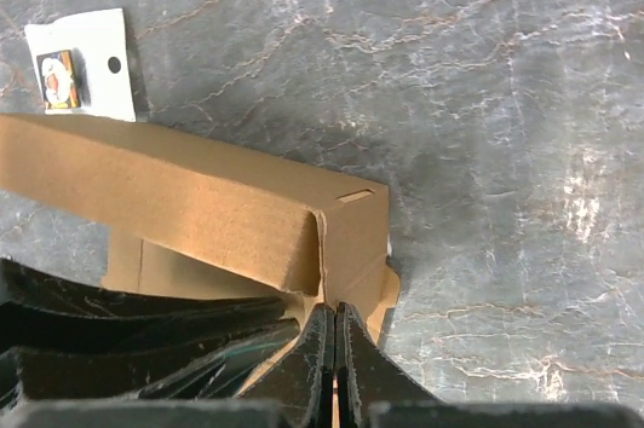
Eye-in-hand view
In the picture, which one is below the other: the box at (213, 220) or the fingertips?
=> the fingertips
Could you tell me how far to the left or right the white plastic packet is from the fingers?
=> left by 125 mm
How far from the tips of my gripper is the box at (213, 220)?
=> 47 mm
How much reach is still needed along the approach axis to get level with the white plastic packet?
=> 146 mm
